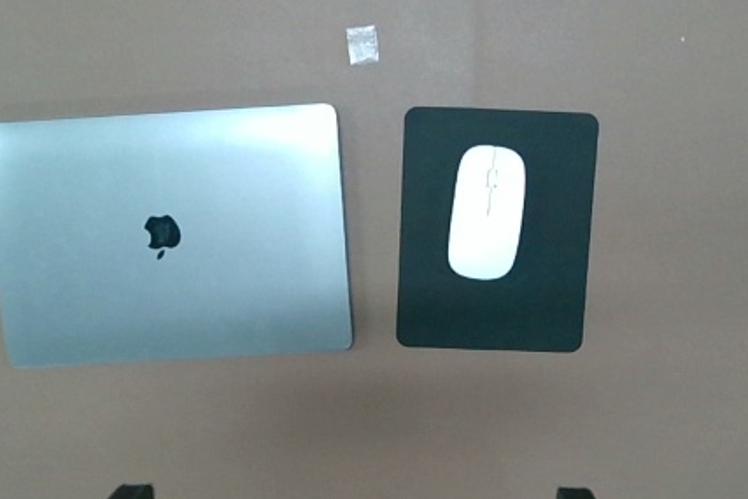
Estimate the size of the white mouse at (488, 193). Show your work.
Physical span ≈ 11.5 cm
Endpoints: (480, 279), (494, 145)
Span in the image = √((494 - 480)² + (279 - 145)²) = 135 px
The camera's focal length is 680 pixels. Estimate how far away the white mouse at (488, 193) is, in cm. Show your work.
Distance from the camera = focal length × physical span / span in the image = 680 × 11.5 / 135 = 57.9 cm
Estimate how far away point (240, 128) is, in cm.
55.8
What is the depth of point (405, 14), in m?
0.556
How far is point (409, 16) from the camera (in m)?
0.557
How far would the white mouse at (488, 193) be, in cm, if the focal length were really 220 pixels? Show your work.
Distance from the camera = focal length × physical span / span in the image = 220 × 11.5 / 135 = 18.7 cm
